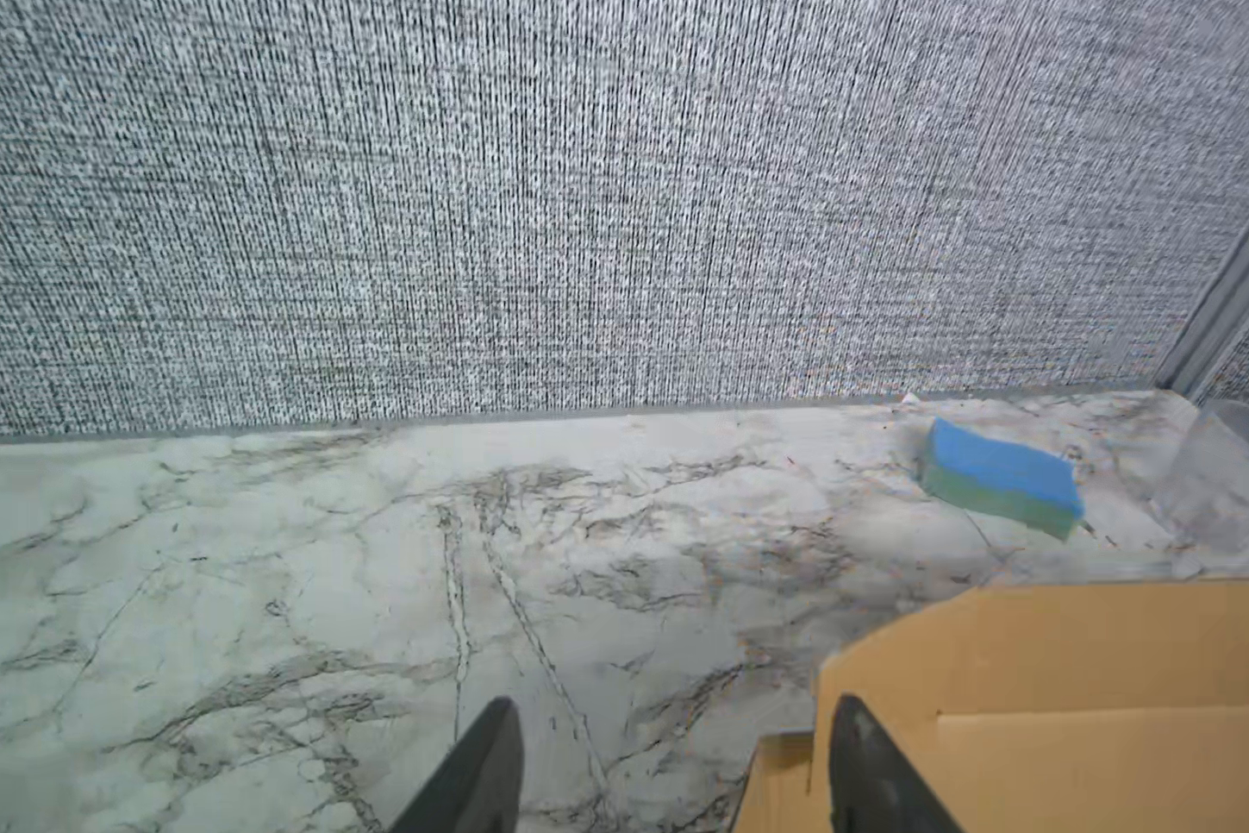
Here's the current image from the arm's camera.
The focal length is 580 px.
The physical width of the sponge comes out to 6 centimetres.
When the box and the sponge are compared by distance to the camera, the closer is the box.
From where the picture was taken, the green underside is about 45 centimetres away.
